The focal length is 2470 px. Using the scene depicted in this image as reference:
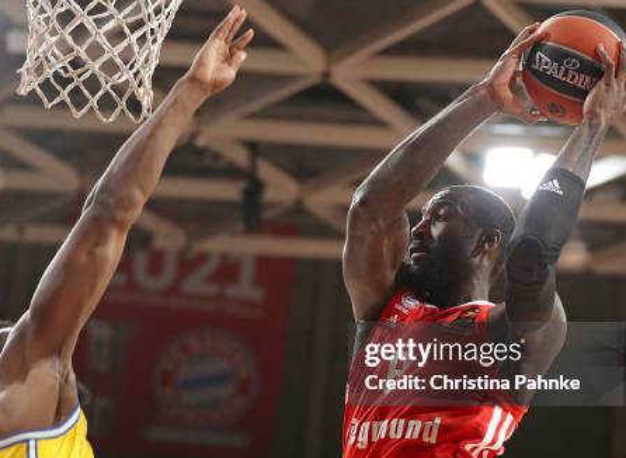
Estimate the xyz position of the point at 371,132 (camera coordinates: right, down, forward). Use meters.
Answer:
(0.47, -0.77, 19.85)

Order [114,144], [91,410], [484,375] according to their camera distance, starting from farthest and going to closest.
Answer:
1. [91,410]
2. [114,144]
3. [484,375]

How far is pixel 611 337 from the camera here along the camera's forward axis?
854 cm

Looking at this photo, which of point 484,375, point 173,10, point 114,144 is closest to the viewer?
point 484,375

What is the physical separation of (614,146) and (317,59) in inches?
134

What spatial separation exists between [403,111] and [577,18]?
38.5 feet

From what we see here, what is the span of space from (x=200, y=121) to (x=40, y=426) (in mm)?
13701

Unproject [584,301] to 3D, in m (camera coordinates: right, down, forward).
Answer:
(3.65, 0.97, 33.31)

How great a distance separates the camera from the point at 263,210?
23.8m

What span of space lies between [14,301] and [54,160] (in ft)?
36.0

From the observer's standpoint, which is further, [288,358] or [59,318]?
[288,358]

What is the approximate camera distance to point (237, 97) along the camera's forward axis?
1973cm

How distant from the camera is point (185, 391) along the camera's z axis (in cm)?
3068

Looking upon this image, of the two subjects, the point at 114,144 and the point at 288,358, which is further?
the point at 288,358

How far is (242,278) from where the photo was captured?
101 feet

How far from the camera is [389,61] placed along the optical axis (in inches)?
700

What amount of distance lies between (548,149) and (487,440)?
1249 cm

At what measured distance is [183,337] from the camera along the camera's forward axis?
30714 millimetres

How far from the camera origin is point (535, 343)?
6.95m

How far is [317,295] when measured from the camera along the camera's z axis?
1326 inches

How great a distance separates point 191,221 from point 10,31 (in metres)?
8.87

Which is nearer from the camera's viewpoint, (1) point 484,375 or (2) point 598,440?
(1) point 484,375

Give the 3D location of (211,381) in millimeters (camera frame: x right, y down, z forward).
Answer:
(-1266, 1895, 30743)
